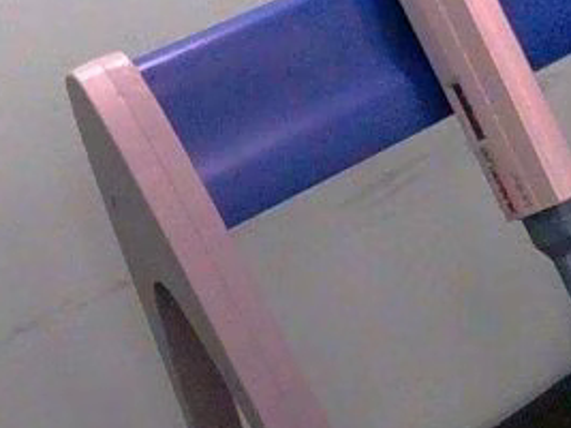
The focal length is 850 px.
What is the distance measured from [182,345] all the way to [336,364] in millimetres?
155

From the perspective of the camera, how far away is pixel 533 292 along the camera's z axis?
1.689 feet

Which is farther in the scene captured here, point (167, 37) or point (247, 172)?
point (167, 37)

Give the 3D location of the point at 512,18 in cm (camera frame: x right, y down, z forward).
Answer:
(8.3, -7.2, 32.8)

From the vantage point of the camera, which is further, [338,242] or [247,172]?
[338,242]

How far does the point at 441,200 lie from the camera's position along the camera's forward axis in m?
0.49

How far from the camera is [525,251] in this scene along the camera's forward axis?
0.51m

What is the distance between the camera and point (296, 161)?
0.30 m

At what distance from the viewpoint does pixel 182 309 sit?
291mm

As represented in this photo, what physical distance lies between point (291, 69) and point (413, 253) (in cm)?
21.2

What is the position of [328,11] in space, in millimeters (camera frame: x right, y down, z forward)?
(14, -70, 300)

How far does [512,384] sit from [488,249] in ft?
0.28

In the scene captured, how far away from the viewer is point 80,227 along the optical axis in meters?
0.40

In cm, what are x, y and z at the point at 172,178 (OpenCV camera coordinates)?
(-3.7, -1.1, 27.3)

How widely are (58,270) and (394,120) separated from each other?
18.4 cm

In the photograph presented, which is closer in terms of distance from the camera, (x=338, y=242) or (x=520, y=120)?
(x=520, y=120)

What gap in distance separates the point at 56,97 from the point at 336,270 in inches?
6.90

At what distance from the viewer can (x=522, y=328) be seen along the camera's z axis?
20.28 inches

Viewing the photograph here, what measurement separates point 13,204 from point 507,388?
1.014 ft

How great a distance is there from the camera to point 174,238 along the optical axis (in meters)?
0.27

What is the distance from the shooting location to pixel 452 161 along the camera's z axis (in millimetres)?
484
